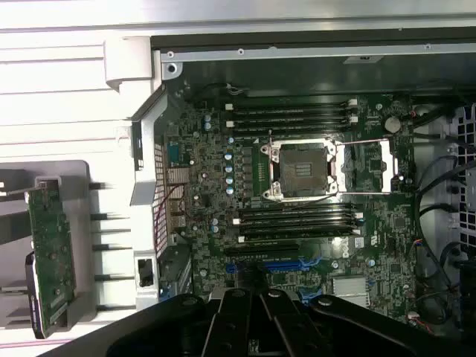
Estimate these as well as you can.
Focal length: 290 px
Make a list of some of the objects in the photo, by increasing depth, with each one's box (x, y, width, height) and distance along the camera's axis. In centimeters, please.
- green motherboard: [25, 180, 50, 158], 30.9 cm
- black cable: [414, 161, 62, 127], 31.5 cm
- black cable: [189, 83, 38, 19], 32.5 cm
- black cable: [414, 132, 62, 22], 35.5 cm
- green motherboard: [159, 94, 256, 227], 35.7 cm
- black cable: [440, 242, 22, 26], 35.9 cm
- black cable: [415, 290, 37, 35], 36.9 cm
- black cable: [415, 270, 25, 17], 37.0 cm
- black cable: [414, 102, 48, 26], 37.7 cm
- black cable: [419, 203, 40, 15], 38.0 cm

